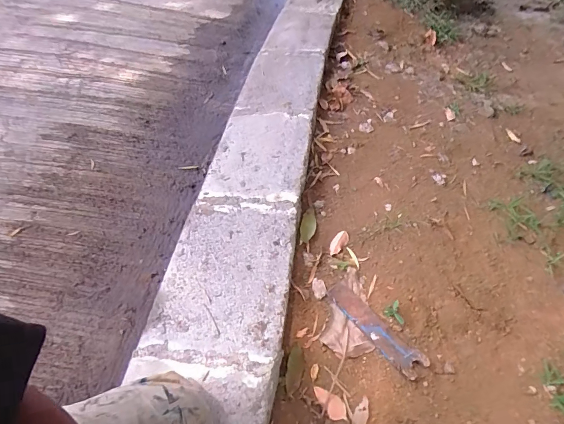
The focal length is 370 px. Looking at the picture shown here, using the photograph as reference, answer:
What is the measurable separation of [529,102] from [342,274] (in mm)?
1256

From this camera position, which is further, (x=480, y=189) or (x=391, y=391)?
(x=480, y=189)

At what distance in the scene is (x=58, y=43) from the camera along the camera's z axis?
55.06 inches

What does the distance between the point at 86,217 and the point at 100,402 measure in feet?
1.852

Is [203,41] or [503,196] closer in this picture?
[503,196]

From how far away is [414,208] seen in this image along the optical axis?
1014 mm

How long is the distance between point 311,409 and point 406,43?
156.5 cm

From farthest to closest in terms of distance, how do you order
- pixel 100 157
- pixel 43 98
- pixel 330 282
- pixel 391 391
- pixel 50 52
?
1. pixel 50 52
2. pixel 43 98
3. pixel 100 157
4. pixel 330 282
5. pixel 391 391

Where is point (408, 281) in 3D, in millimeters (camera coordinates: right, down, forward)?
(302, 166, 877)

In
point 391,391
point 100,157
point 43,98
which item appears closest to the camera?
point 391,391

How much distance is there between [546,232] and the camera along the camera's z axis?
3.478ft

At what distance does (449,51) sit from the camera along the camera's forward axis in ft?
5.650

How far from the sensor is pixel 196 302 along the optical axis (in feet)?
2.463

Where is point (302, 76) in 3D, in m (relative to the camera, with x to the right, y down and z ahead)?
(0.071, -0.478, 1.296)

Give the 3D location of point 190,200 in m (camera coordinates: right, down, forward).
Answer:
(-0.251, -0.031, 1.008)

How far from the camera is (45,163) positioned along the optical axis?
1.047m

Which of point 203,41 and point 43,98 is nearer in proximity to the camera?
point 43,98

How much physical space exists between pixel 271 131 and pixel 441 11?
4.540ft

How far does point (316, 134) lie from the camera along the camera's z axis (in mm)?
1186

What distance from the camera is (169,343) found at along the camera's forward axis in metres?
0.700

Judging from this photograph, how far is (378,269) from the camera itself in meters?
0.887

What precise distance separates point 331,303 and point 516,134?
1.051 meters

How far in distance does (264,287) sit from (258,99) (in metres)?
0.706
